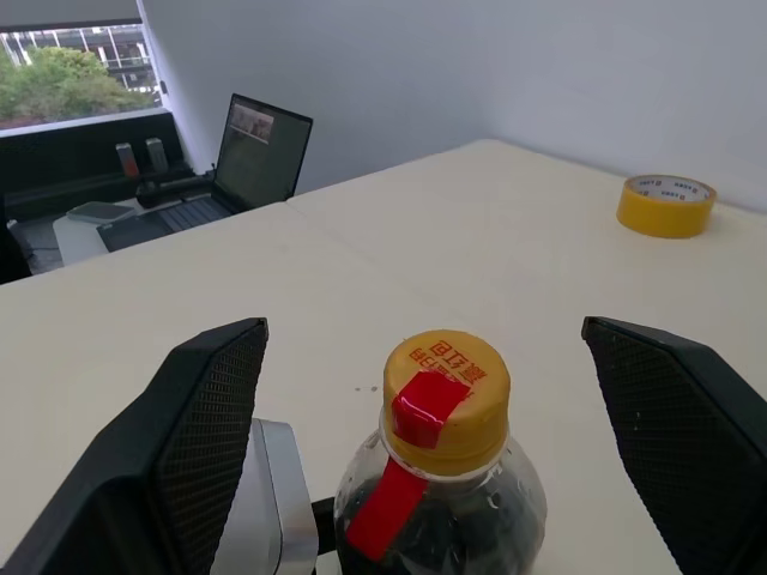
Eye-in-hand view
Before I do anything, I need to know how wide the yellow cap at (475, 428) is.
27 millimeters
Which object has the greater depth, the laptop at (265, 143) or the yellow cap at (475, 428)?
the laptop
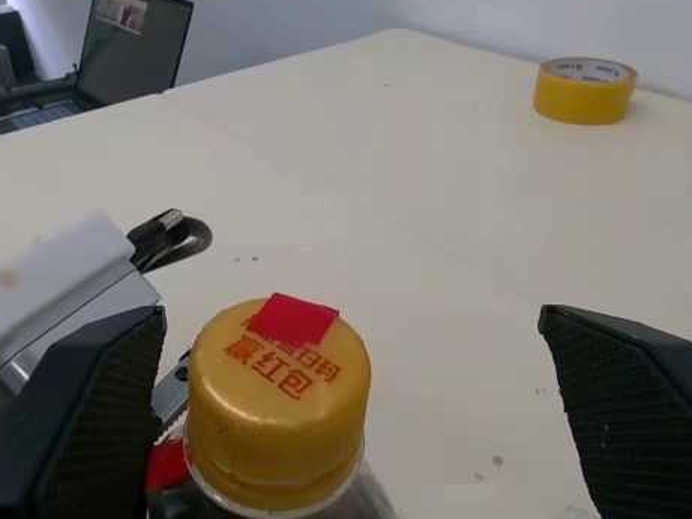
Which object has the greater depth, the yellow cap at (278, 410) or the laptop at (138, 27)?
the laptop
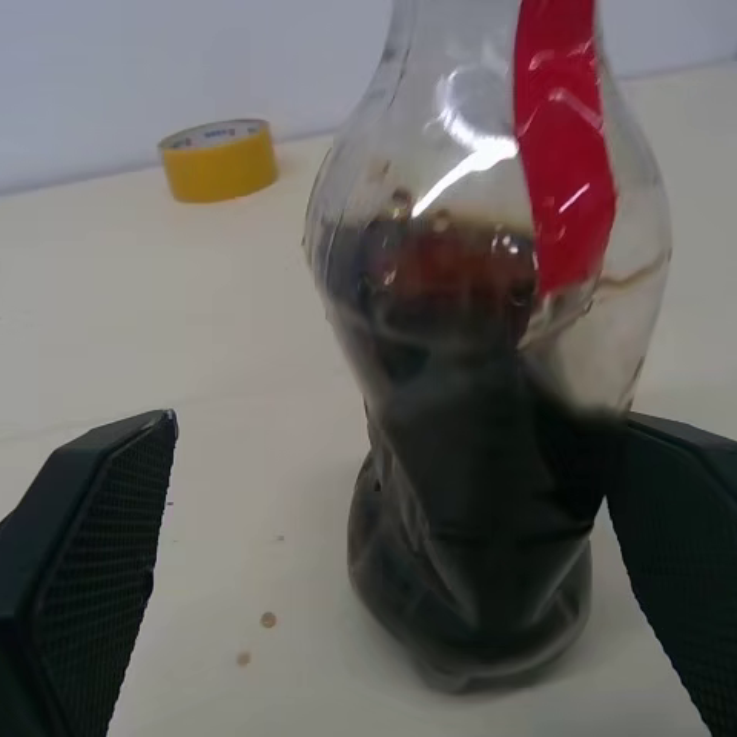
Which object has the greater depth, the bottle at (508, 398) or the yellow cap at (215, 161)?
the yellow cap
